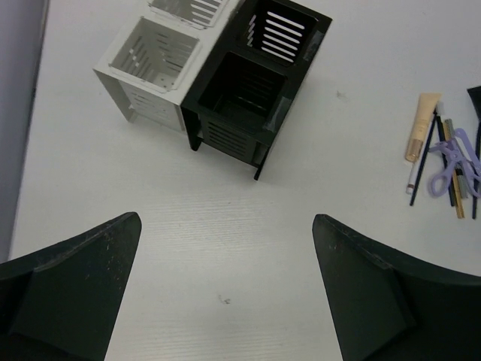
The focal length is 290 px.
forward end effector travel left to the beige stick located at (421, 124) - 0.27 m
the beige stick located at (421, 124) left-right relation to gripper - right
